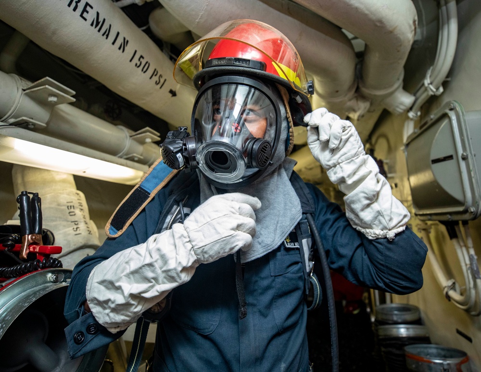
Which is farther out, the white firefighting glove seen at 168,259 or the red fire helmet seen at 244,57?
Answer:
red fire helmet
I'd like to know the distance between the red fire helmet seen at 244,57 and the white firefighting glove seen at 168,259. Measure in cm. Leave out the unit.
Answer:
41.1
